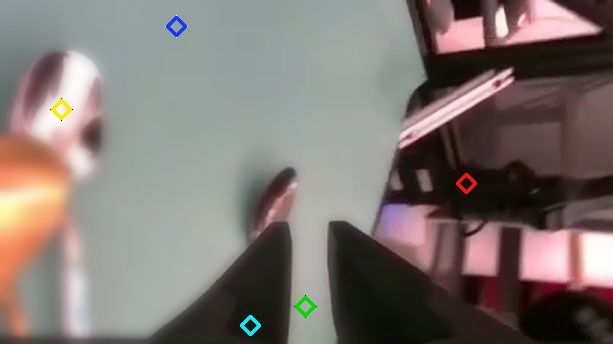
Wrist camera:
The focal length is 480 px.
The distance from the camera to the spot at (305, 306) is 0.35 meters.
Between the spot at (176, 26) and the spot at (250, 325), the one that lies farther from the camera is the spot at (176, 26).
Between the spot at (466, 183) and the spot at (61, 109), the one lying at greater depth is the spot at (466, 183).
